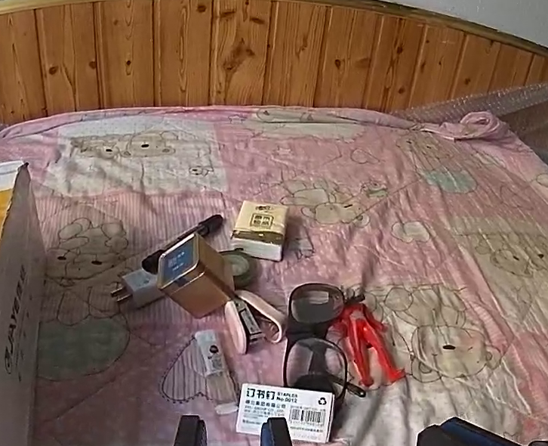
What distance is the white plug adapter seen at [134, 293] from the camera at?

40.9 cm

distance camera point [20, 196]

35.1 cm

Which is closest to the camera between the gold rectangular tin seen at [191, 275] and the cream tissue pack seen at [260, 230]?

the gold rectangular tin

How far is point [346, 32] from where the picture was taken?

74.6 cm

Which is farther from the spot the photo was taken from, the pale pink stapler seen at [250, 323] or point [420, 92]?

point [420, 92]

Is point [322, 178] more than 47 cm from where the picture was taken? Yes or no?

yes

